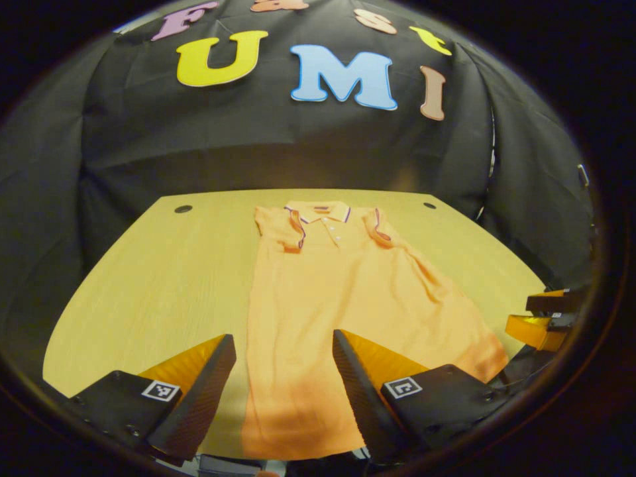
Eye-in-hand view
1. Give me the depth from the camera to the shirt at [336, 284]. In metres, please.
0.342m
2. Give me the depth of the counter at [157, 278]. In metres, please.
0.292m
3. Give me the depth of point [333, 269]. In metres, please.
0.377m
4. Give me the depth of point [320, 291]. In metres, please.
0.327m
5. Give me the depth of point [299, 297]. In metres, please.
0.309m
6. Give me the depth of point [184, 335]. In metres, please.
0.214m
